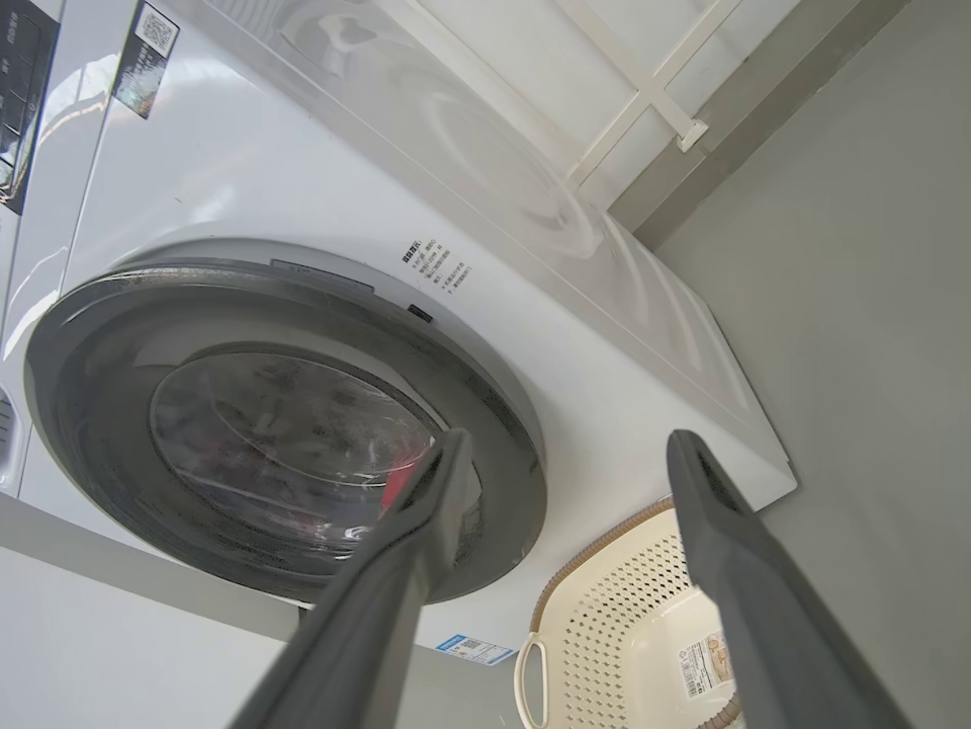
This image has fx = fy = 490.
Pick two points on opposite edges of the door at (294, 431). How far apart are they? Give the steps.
Actual size ≈ 44.7 cm
Opposite edges: (26, 351), (545, 507)
Apparent size = √((545 - 26)² + (507 - 351)²) = 542 px
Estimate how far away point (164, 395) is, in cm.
44.9
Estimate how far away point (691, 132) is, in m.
1.162
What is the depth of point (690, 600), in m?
0.637
